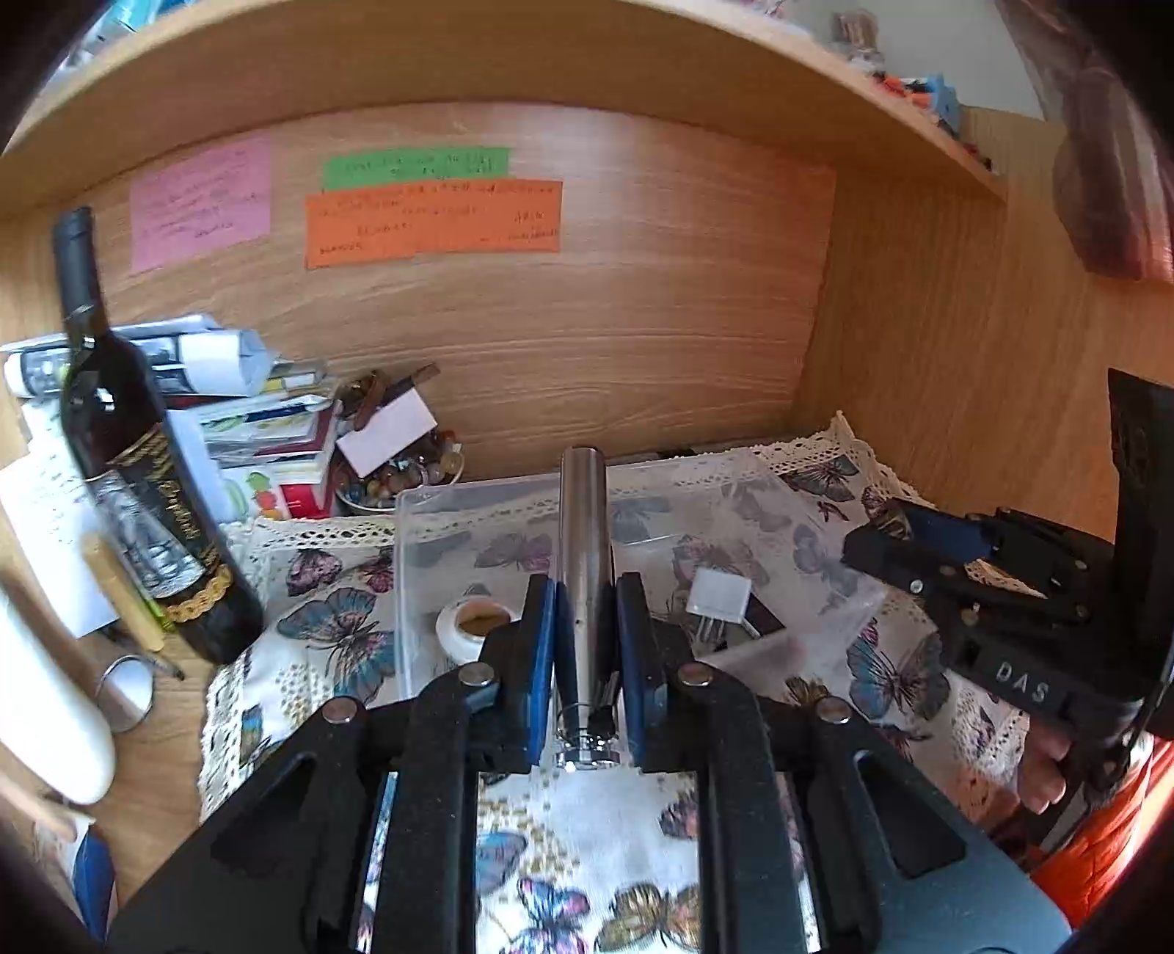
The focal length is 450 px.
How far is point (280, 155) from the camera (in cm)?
21.4
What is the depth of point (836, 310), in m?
0.433
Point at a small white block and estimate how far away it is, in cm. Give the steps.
Location: (719, 594)
Opposite edges: (713, 618), (725, 571)
Span in pixels = √((725 − 713)² + (618 − 571)²) = 49 px
Real span ≈ 2.9 cm
Depth = focal length × real span / span in pixels = 450 × 2.9 / 49 = 26.6 cm
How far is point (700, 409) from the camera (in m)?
0.489
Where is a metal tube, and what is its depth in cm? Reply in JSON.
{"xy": [585, 634], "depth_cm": 10.8}
